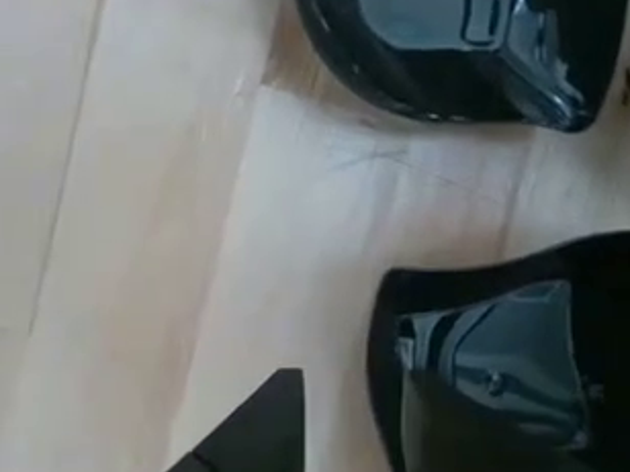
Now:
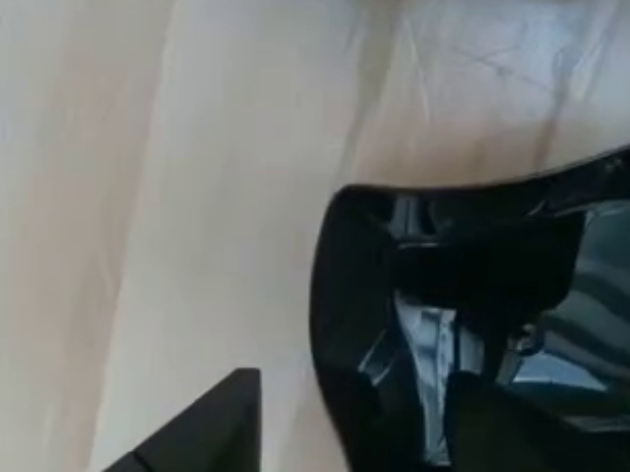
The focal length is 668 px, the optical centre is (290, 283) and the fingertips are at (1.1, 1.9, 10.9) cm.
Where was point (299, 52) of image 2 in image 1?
[335, 176]
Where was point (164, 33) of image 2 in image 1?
[238, 163]
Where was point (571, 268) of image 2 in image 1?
[527, 328]
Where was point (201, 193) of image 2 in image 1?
[259, 279]
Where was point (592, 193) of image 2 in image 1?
[536, 275]
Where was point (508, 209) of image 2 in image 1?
[485, 286]
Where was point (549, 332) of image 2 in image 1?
[511, 377]
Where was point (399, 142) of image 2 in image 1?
[403, 240]
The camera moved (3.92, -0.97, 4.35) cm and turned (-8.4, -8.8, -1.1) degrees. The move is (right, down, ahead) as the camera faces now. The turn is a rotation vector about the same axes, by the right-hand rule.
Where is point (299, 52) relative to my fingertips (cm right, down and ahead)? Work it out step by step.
Same point in image 1: (335, 176)
Lens distortion: small
Corrected for the turn = (335, 176) rotated by (8.4, 8.8, 1.1) degrees = (447, 70)
Disparity in x = 447 - 299 = 148 px
Pixels from centre = 447 - 290 = 157 px
Depth = (focal length * move right - pixels from centre * move ahead) / disparity = (668 * 3.92 - 157 * 4.35) / 148 = (2618.56 - 682.95) / 148 = 1935.61 / 148 = 13.1 cm
Right of the camera = (x - centre x) * depth / focal length = (299 - 290) * 13.1 / 668 = 0.2 cm
Down from the camera = (y - centre y) * depth / focal length = (52 - 283) * 13.1 / 668 = -4.5 cm
Offset = (right, down, depth) - fingertips = (0.2, -4.5, 13.1) - (1.1, 1.9, 10.9) = (-0.9, -6.4, 2.2) cm
Between the fingers? no
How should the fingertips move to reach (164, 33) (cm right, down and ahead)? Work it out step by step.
Same point in image 1: (238, 163)
Lens distortion: small
Corrected for the turn = (238, 163) rotated by (8.4, 8.8, 1.1) degrees = (344, 58)
Disparity in x = 344 - 164 = 180 px
Pixels from centre = 344 - 290 = 54 px
Depth = (focal length * move right - pixels from centre * move ahead) / disparity = (668 * 3.92 - 54 * 4.35) / 180 = (2618.56 - 234.9) / 180 = 2383.66 / 180 = 13.2 cm
Right of the camera = (x - centre x) * depth / focal length = (164 - 290) * 13.2 / 668 = -2.5 cm
Down from the camera = (y - centre y) * depth / focal length = (33 - 283) * 13.2 / 668 = -4.9 cm
Offset = (right, down, depth) - fingertips = (-2.5, -4.9, 13.2) - (1.1, 1.9, 10.9) = (-3.6, -6.8, 2.3) cm
Between the fingers? no
